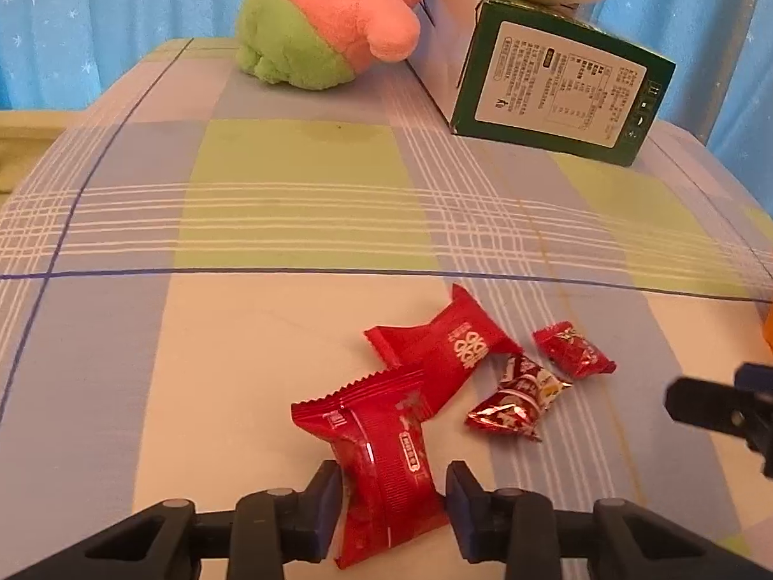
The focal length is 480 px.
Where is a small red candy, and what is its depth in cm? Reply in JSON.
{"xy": [573, 350], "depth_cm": 22.5}
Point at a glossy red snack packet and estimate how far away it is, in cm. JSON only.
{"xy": [385, 463], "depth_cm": 14.5}
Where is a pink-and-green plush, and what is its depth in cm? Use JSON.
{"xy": [324, 23], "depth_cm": 31.7}
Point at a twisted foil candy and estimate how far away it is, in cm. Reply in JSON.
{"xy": [518, 402], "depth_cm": 20.0}
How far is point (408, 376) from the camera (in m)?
0.17
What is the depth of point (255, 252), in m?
0.24
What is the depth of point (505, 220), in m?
0.30
